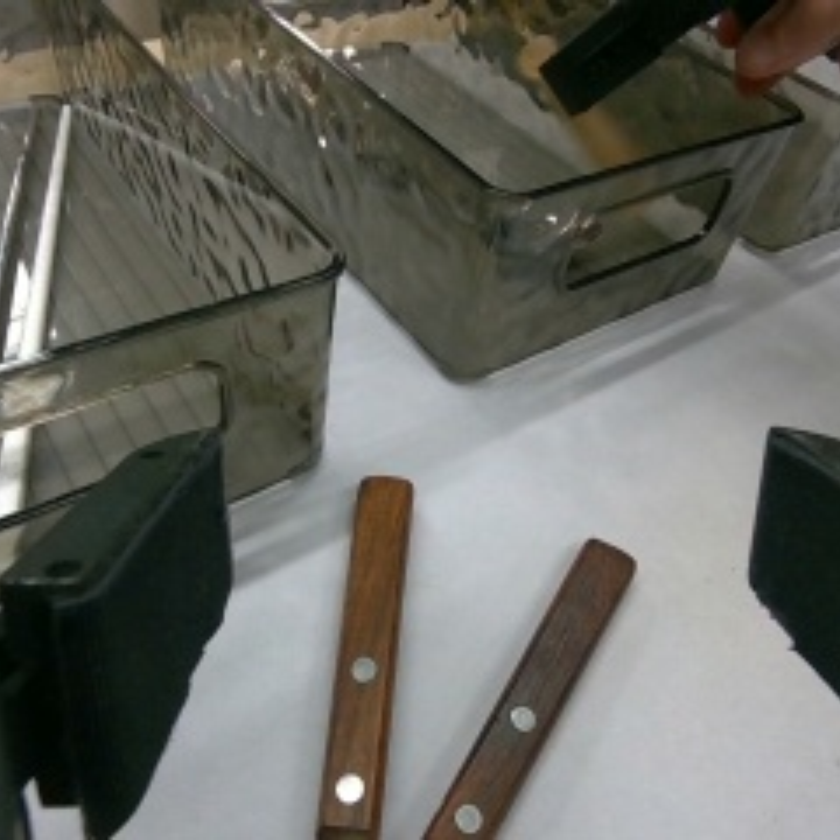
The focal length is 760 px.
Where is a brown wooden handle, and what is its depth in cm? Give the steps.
Position in the image: (530, 708)
Opposite edges: (509, 686), (559, 713)
Size in pixels = √((559 - 509)² + (713 - 686)²) = 57 px
Physical size ≈ 1.4 cm
Depth = focal length × physical size / size in pixels = 760 × 1.4 / 57 = 18.7 cm
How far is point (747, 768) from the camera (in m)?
0.190
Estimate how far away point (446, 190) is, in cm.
23.0
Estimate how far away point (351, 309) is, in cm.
28.9
